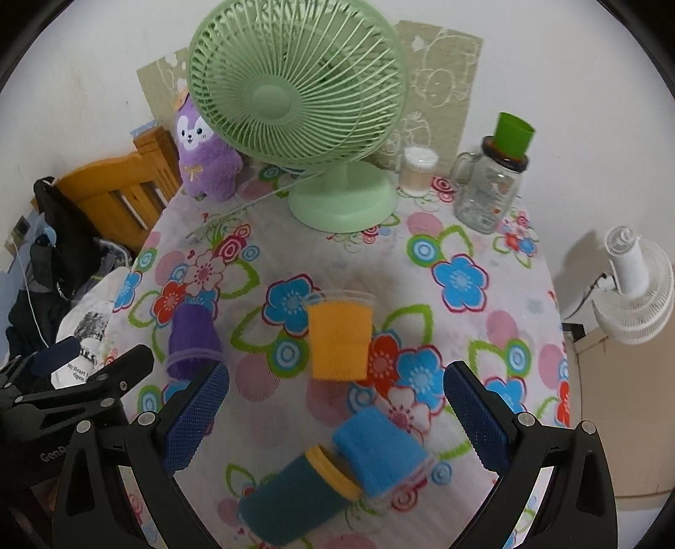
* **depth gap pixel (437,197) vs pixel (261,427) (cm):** 16
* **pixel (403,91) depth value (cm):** 16
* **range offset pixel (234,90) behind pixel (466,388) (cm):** 8
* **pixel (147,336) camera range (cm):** 30
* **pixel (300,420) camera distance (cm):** 25
